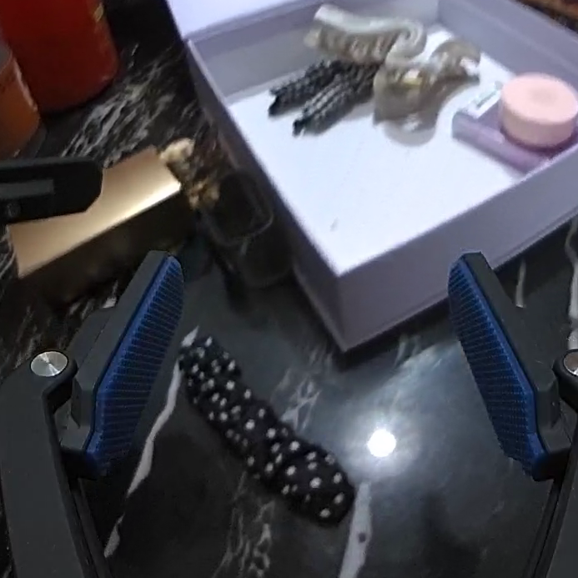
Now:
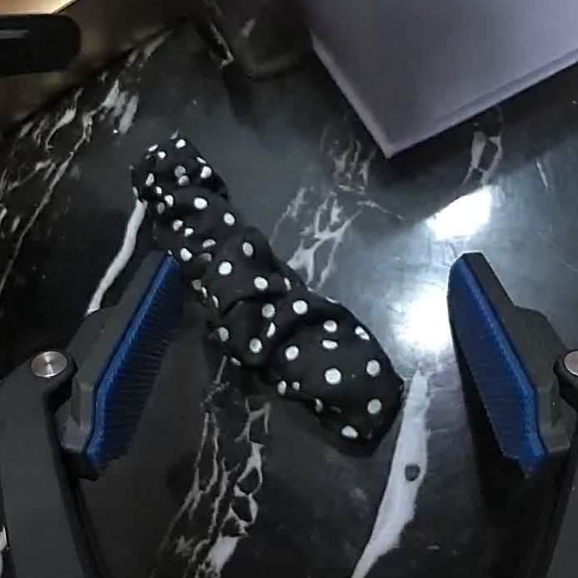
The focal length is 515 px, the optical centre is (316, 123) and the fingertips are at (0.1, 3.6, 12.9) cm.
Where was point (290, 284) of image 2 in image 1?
[286, 431]
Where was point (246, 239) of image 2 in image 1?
[260, 406]
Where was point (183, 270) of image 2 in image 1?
[220, 424]
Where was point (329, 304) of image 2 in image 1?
[309, 443]
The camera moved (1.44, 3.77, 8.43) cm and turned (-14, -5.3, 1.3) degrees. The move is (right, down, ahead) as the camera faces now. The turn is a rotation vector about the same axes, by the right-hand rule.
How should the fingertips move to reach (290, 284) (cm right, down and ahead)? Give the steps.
Same point in image 1: (286, 431)
Lens distortion: large, but it has little effect on this depth
Without the rotation = (286, 431) rotated by (14, 5.3, -1.3) degrees = (339, 279)
Shift in x = 339 - 290 = 49 px
Pixels from centre = 339 - 316 = 23 px
Depth = (focal length * move right - pixels from centre * move ahead) / shift = (515 * 1.44 - 23 * 8.43) / 49 = (741.6 - 193.89) / 49 = 547.71 / 49 = 11.2 cm
Right of the camera = (x - centre x) * depth / focal length = (290 - 316) * 11.2 / 515 = -0.6 cm
Down from the camera = (y - centre y) * depth / focal length = (284 - 123) * 11.2 / 515 = 3.5 cm
Offset = (right, down, depth) - fingertips = (-0.6, 3.5, 11.2) - (0.1, 3.6, 12.9) = (-0.7, -0.1, -1.7) cm
Between the fingers? yes
